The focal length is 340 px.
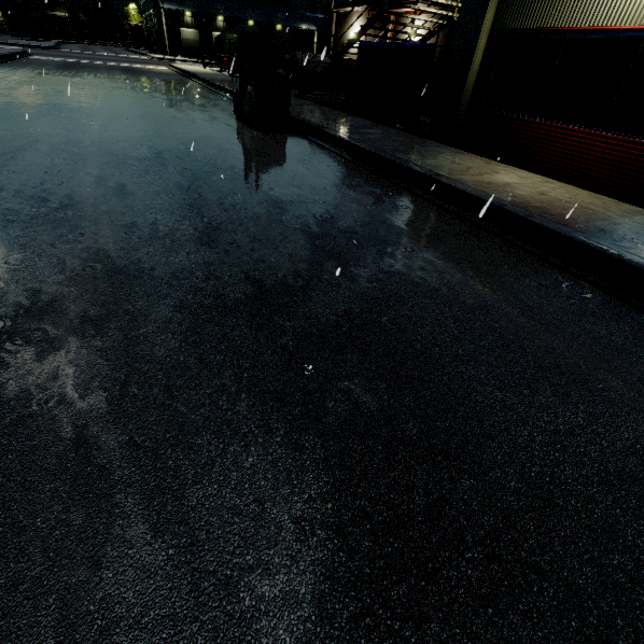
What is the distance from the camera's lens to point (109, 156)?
261 inches

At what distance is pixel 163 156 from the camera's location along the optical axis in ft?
22.9

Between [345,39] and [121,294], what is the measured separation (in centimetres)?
3213

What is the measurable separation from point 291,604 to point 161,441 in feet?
3.57

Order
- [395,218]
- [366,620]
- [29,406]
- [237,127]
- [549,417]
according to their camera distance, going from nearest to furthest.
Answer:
[366,620], [29,406], [549,417], [395,218], [237,127]

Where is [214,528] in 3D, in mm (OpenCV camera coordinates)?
(-513, 986, 1616)

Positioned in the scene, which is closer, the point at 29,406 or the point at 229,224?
the point at 29,406

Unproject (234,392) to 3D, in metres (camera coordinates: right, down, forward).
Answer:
(-0.59, 0.47, 2.29)

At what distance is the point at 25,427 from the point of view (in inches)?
76.4

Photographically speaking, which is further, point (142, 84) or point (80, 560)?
point (142, 84)

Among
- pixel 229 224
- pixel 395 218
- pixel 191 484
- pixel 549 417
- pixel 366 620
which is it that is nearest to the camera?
pixel 366 620

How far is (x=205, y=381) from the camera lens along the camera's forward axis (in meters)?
2.34

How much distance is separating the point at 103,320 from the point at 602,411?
3.83 meters

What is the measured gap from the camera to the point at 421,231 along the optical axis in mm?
5000

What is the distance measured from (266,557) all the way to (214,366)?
4.26ft

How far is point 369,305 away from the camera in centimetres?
331

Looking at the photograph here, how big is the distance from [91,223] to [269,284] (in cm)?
254

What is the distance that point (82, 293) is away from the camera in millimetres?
3024

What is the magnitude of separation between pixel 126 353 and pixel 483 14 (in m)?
10.9

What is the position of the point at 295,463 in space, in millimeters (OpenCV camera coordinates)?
(-150, 800, 1924)

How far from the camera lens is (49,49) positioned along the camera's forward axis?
135 feet

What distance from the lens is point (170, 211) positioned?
472cm

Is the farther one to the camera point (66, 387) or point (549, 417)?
point (549, 417)
